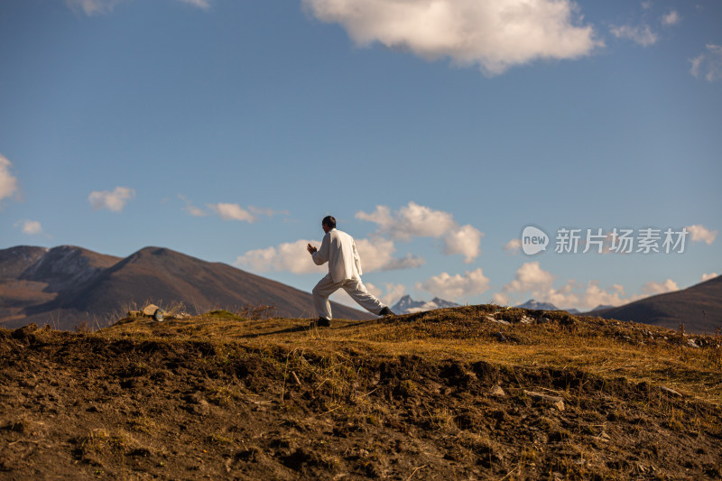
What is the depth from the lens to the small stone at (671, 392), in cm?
778.1
